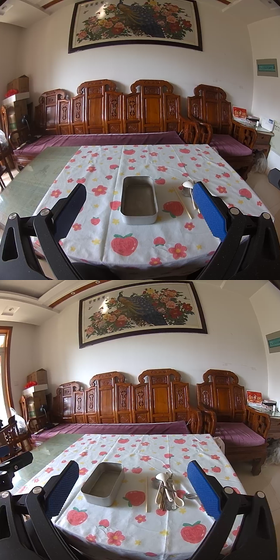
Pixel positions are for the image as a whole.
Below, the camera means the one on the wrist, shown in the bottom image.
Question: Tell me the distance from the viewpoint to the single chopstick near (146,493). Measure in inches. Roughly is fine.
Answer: Around 17 inches.

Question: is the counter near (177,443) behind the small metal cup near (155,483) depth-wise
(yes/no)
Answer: Yes.

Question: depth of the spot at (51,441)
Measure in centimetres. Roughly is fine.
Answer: Around 97 centimetres.

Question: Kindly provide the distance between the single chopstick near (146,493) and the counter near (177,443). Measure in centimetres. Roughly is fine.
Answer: Around 45 centimetres.

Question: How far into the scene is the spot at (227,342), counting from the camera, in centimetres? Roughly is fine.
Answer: Around 126 centimetres.

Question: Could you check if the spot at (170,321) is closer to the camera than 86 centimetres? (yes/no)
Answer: No.

